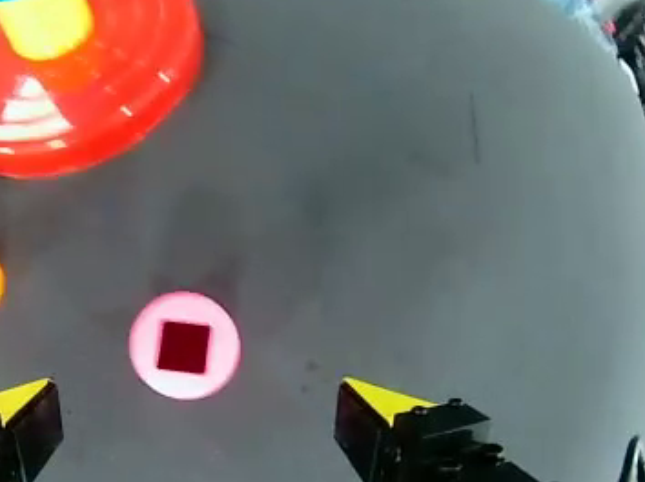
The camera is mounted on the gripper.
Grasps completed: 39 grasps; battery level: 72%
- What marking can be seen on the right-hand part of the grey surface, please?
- A thin dark line
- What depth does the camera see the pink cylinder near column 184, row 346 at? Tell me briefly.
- Its depth is about 0.111 m.
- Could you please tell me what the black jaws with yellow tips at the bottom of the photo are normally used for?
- They are normally used for gripping and holding objects so they can be picked up or moved.
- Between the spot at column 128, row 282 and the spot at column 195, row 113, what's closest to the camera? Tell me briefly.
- The spot at column 128, row 282 is in front.
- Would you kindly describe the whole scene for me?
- A gripper with black and yellow jaws is over a grey surface, with a round pink object that has a dark square in its middle near the jaws. A shiny red, rounded object with a yellow part is partly visible at the upper left. A few cluttered items can be glimpsed at the upper right edge.
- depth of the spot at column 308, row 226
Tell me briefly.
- The depth is 0.191 m.
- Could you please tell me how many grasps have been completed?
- 39 grasps have been completed.
